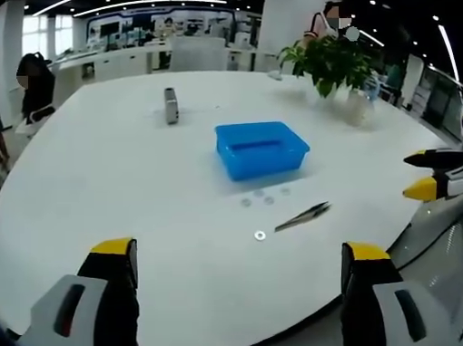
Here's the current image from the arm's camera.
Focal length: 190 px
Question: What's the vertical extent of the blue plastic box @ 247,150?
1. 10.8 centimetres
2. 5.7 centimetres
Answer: 2

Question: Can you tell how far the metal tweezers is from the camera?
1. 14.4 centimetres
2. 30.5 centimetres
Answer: 2

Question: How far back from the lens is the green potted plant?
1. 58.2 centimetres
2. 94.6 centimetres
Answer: 1

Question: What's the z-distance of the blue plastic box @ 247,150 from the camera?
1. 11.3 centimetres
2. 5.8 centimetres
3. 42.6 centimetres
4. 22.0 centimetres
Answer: 3

